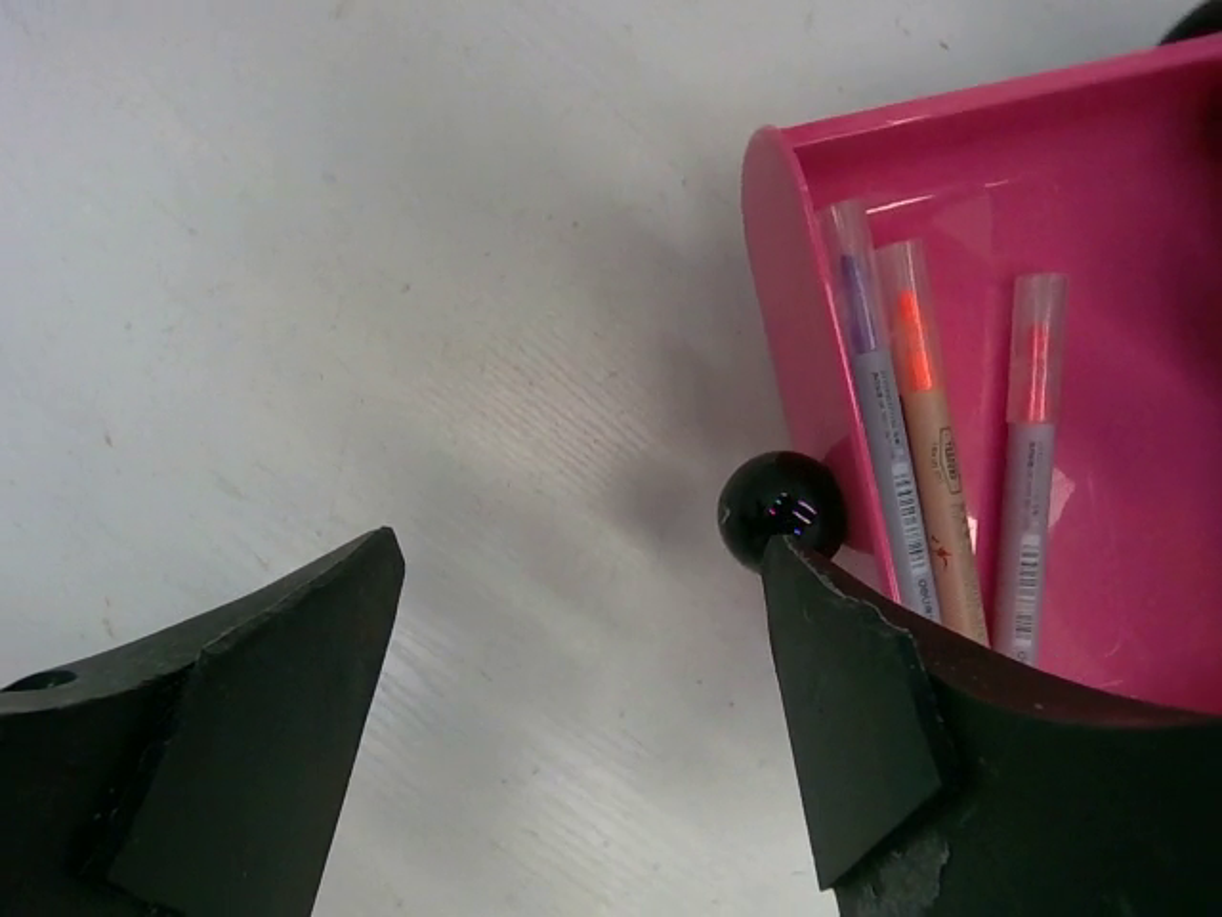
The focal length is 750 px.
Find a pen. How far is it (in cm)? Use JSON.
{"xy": [1037, 344], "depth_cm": 19.2}
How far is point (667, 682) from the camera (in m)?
0.253
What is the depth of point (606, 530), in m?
0.249
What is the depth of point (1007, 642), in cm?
19.1
